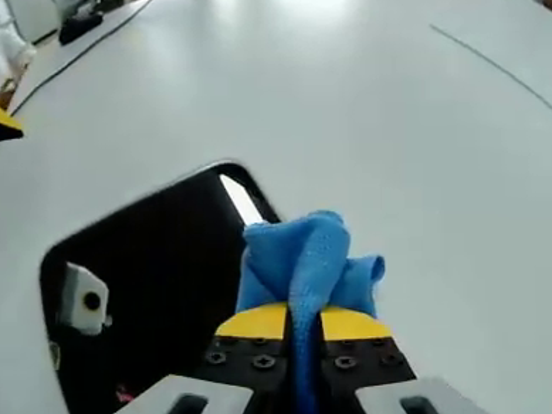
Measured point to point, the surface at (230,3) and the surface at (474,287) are 457 millimetres apart.
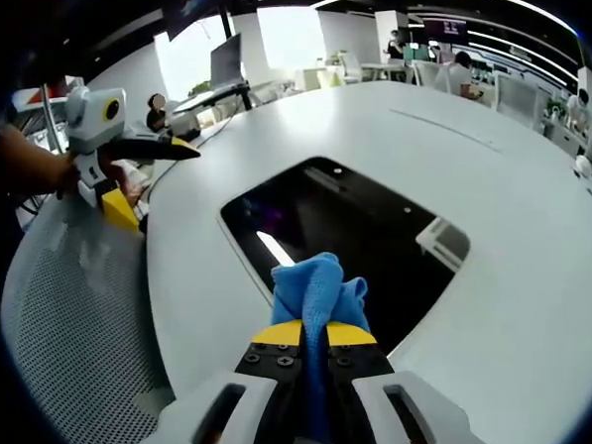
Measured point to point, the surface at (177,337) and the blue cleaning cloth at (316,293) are 130 millimetres apart.
